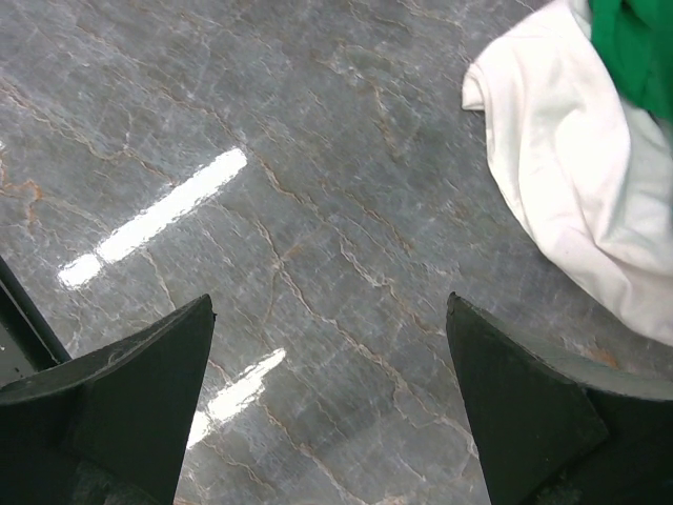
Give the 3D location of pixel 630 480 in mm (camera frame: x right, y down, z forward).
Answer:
(45, 34, 61)

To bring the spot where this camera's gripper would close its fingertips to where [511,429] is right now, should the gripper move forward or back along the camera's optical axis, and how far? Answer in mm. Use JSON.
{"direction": "back", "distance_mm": 52}

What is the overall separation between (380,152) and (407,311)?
104 millimetres

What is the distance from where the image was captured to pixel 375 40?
0.885ft

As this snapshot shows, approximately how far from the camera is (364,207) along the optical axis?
264mm

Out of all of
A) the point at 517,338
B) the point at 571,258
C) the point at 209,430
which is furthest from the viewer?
the point at 209,430

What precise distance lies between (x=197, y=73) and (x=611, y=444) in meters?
0.281

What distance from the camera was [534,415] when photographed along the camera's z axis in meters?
0.086

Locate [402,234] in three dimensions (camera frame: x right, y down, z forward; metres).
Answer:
(0.043, -0.013, 0.264)

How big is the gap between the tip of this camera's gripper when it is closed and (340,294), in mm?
111

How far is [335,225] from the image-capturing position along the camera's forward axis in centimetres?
26.2

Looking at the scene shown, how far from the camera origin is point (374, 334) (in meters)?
0.260

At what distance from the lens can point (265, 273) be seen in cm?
25.9

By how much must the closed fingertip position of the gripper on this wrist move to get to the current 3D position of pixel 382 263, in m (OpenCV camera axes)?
(0.032, -0.014, 0.113)

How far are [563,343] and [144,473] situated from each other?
0.255 meters

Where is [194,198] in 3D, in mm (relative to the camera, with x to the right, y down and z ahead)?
(-89, -35, 260)

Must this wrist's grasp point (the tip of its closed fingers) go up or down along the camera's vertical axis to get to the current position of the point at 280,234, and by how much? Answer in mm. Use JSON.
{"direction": "up", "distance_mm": 33}

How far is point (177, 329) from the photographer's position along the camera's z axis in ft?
0.382

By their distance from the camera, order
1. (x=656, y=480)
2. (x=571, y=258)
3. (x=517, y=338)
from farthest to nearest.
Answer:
(x=571, y=258) > (x=517, y=338) > (x=656, y=480)

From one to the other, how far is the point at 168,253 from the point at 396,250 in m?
0.144

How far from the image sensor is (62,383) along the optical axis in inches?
3.04

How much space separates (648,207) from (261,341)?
0.815ft

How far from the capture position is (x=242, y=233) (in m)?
0.260

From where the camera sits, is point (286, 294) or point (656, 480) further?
point (286, 294)

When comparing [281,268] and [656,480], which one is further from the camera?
[281,268]

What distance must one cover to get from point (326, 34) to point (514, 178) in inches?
6.06

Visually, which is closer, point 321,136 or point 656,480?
point 656,480
